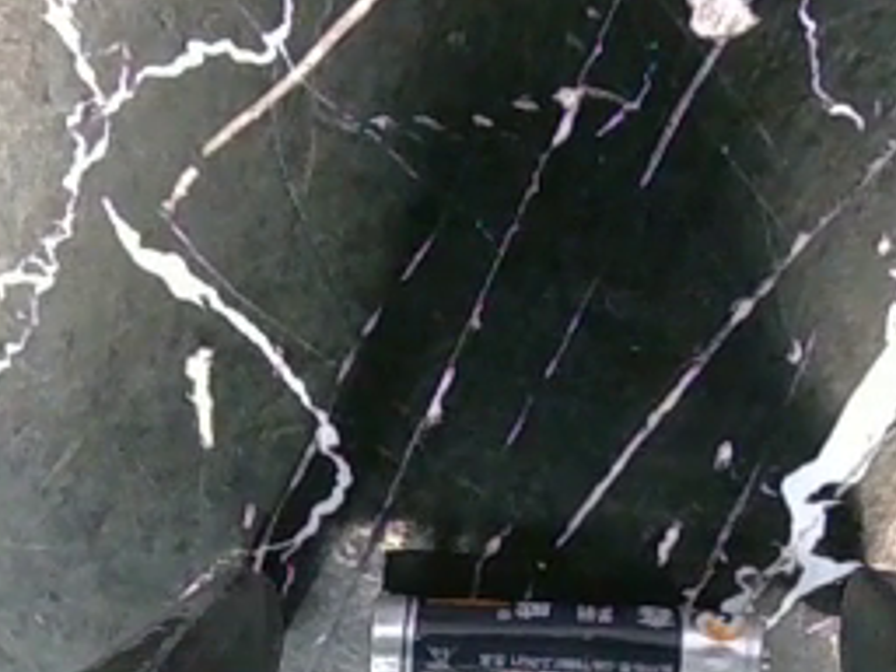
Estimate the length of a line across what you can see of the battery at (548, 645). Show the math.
Real span ≈ 4.2 cm
Opposite edges: (372, 638), (760, 655)
Apparent span = sqrt((760 - 372)^2 + (655 - 638)^2) = 388 px
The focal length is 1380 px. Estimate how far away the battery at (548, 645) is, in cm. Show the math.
Depth = focal length * real span / apparent span = 1380 * 4.2 / 388 = 14.9 cm
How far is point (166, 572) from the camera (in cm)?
15.1
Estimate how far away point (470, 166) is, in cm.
13.3
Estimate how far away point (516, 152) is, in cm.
13.2
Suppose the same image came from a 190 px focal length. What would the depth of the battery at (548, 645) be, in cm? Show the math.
Depth = focal length * real span / apparent span = 190 * 4.2 / 388 = 2.1 cm
